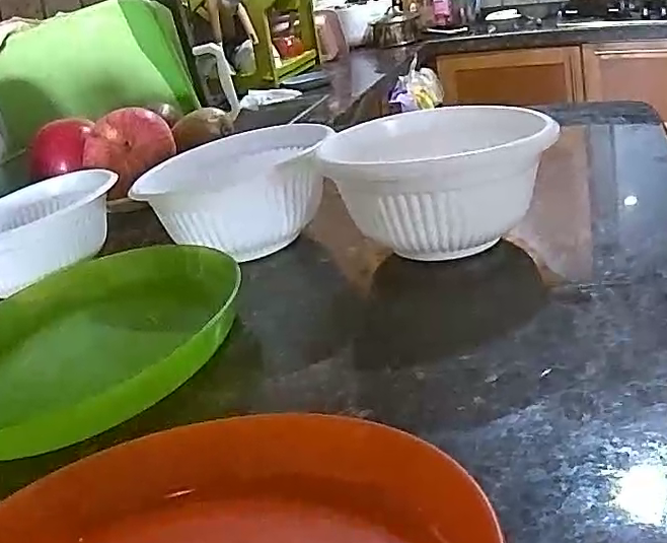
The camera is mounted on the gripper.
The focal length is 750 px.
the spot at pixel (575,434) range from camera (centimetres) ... 24
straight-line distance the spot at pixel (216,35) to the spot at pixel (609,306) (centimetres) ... 191
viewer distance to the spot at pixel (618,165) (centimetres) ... 50
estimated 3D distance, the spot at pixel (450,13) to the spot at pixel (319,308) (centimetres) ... 259
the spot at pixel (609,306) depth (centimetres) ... 32
